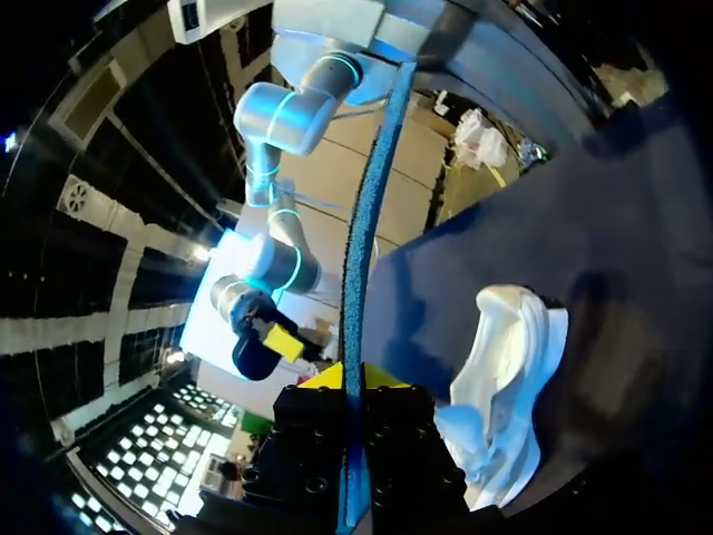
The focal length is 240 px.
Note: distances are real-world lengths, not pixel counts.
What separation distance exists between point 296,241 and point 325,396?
0.47m

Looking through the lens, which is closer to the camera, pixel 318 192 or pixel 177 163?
pixel 318 192

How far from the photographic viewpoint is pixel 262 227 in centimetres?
207.2

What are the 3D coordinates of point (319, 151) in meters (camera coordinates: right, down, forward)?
(-0.372, -1.280, 2.221)

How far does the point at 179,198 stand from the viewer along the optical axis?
12.980 feet

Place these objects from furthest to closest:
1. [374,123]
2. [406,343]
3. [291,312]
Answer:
[374,123] → [291,312] → [406,343]

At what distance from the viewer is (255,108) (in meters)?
0.33

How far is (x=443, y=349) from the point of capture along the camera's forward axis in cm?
42.0

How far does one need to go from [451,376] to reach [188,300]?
7111 millimetres

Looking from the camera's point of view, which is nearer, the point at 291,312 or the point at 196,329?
the point at 196,329

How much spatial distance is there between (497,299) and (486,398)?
5.41 inches

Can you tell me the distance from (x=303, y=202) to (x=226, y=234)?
2.688 feet

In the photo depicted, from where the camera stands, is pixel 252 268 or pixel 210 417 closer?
pixel 252 268

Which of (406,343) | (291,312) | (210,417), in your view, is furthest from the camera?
(210,417)

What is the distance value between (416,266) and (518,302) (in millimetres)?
517

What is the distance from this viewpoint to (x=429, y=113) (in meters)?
2.23

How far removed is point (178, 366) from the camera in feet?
16.77

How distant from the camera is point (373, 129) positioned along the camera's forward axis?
7.749ft

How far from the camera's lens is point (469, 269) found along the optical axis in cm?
44.2

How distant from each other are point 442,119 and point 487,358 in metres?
2.89

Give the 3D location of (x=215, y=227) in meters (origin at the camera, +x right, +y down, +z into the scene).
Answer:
(-3.802, -1.235, 5.565)

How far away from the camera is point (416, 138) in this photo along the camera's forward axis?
8.163ft

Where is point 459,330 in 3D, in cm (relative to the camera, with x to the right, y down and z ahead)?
(19.6, 10.7, 40.1)
